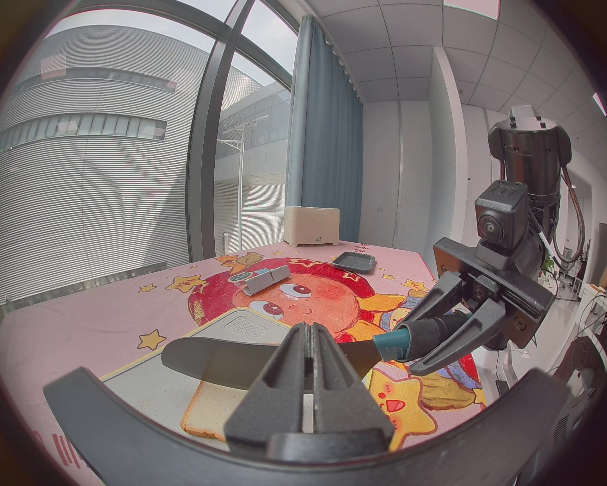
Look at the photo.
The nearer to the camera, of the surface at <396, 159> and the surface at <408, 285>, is the surface at <408, 285>.
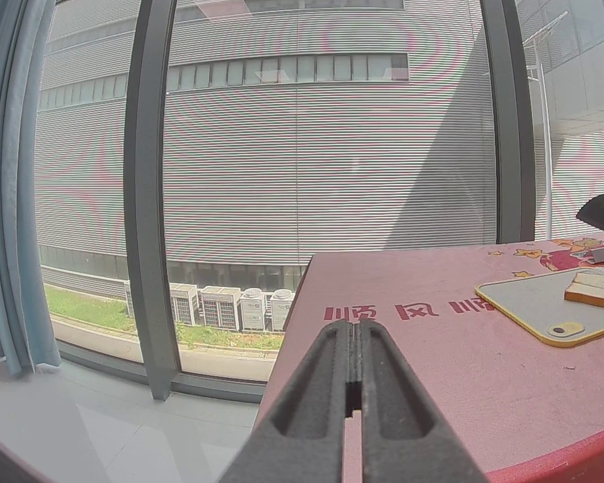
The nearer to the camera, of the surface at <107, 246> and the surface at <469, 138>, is the surface at <469, 138>.
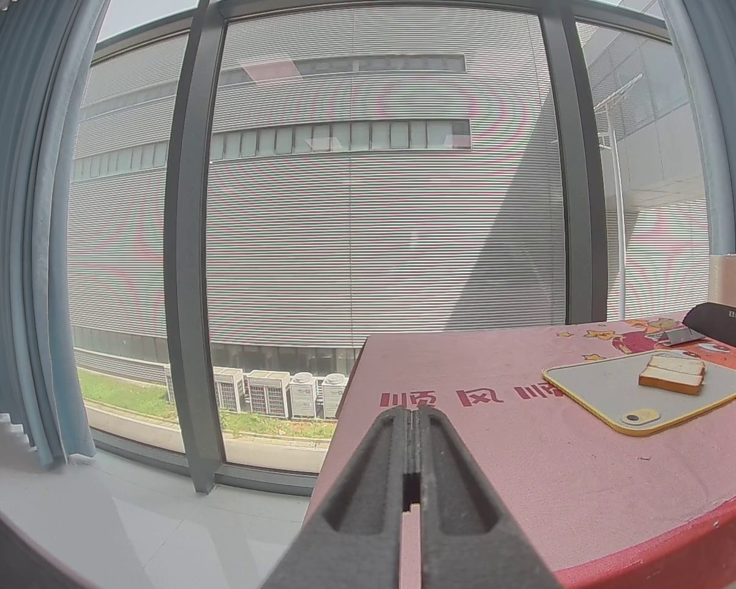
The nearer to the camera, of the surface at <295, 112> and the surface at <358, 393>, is the surface at <358, 393>.
